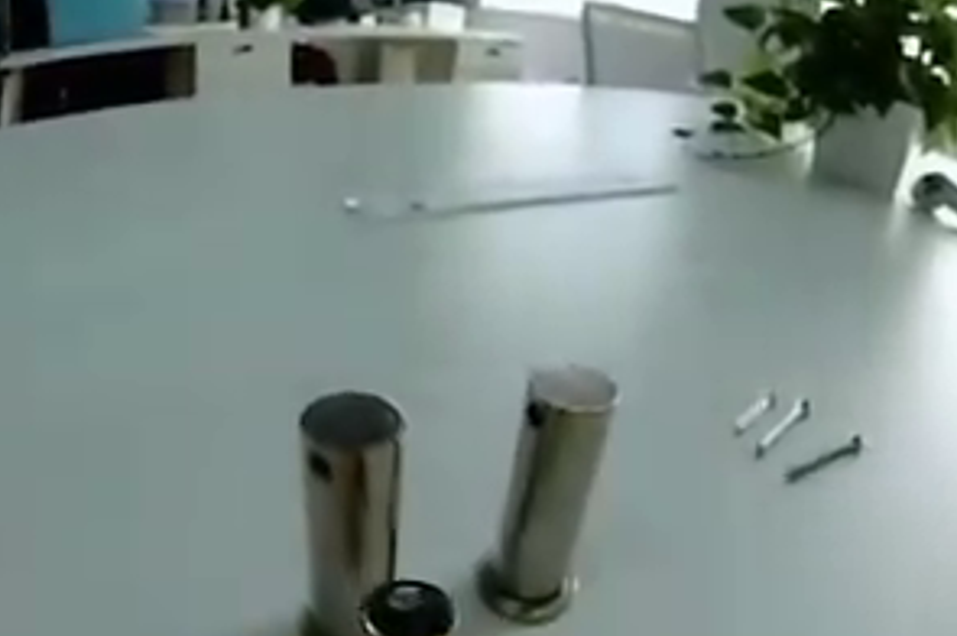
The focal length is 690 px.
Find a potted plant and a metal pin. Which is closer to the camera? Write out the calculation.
Potted plant: at (871, 50), depth ≈ 61.1 cm
Metal pin: at (523, 582), depth ≈ 16.4 cm
Depths: 16.4 < 61.1
Answer: metal pin
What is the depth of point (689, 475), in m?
0.220
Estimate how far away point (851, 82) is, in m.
0.624
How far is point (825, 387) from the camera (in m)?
0.275
